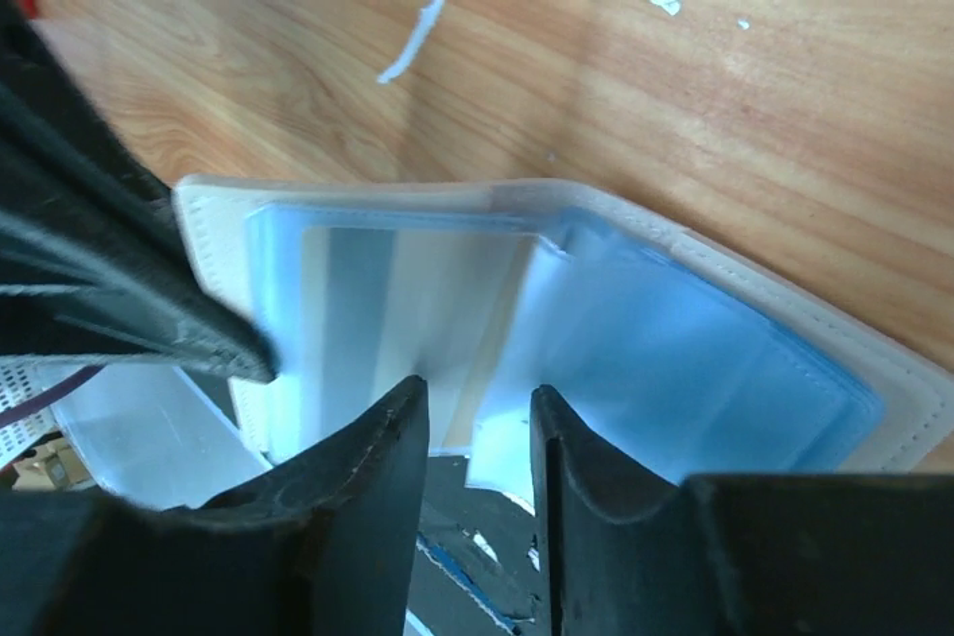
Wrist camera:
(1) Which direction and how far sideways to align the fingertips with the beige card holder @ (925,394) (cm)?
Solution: Right 8.2 centimeters.
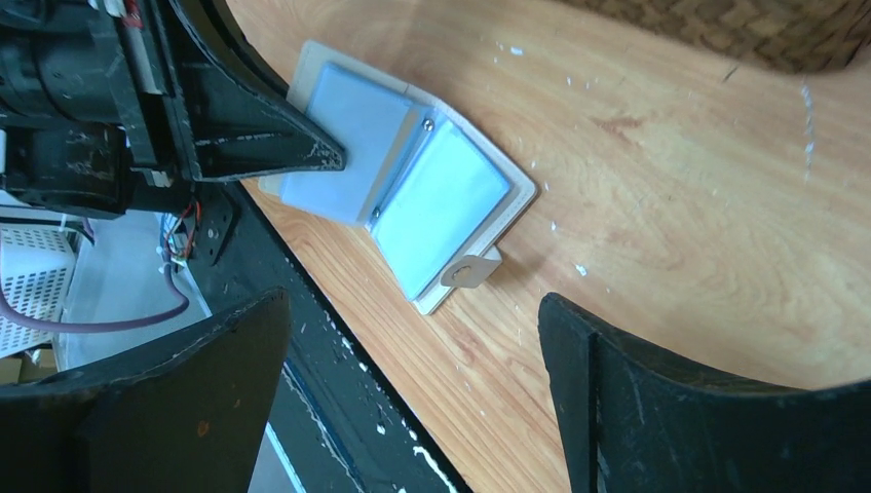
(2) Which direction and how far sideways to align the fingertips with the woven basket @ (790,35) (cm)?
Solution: Right 12.3 centimeters.
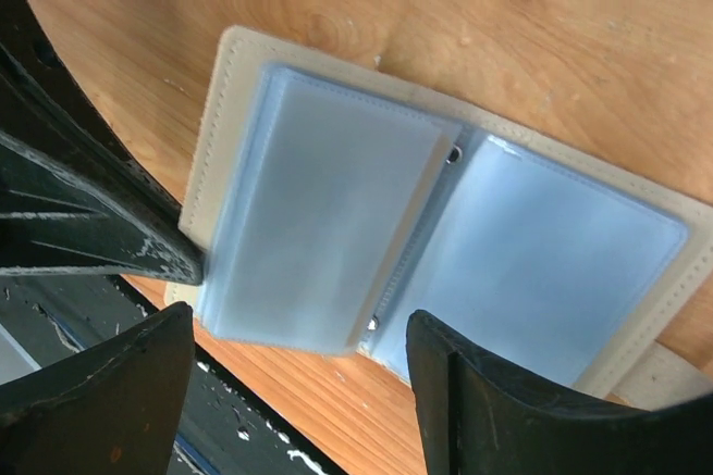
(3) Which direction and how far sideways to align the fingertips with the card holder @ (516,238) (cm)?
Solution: Right 7.0 centimeters.
